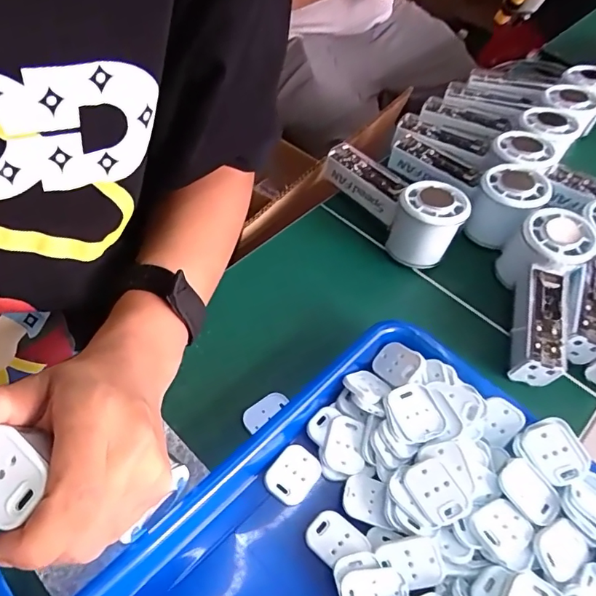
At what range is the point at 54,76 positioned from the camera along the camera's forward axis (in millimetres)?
207

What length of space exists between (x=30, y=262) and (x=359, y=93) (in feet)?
2.58

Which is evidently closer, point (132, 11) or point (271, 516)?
point (132, 11)

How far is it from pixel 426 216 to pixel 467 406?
0.557 ft

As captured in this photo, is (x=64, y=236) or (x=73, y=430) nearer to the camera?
(x=73, y=430)

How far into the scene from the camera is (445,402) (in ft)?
1.16

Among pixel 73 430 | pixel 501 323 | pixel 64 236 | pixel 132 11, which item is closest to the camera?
pixel 73 430

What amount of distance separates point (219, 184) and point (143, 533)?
24.7cm

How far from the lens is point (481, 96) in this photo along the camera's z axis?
0.63 m

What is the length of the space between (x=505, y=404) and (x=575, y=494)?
0.224ft

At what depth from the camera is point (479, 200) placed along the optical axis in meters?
0.50

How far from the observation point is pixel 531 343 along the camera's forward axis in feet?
1.36

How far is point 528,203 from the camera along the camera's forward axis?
0.47 meters

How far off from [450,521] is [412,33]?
3.488 feet

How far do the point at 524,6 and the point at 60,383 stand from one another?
2.727 feet

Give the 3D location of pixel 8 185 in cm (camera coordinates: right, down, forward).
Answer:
(-15.0, -5.8, 23.0)

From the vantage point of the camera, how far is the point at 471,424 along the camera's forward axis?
347mm

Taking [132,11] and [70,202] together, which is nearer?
[132,11]

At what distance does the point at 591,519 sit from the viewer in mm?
330

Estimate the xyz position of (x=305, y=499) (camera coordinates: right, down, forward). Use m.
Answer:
(0.003, 0.140, 0.324)

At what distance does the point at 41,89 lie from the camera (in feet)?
0.68

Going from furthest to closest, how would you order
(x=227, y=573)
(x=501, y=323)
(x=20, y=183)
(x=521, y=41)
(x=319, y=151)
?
1. (x=521, y=41)
2. (x=319, y=151)
3. (x=501, y=323)
4. (x=227, y=573)
5. (x=20, y=183)

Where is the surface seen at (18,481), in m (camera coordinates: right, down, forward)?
(-0.109, 0.072, 0.163)
